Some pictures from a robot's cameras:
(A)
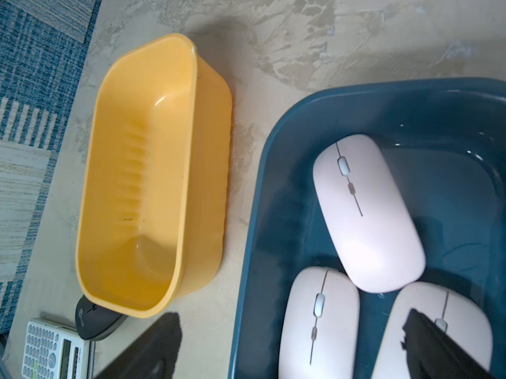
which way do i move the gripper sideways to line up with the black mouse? left
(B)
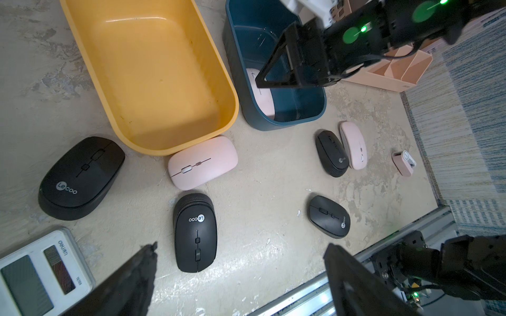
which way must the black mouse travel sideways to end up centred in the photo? right
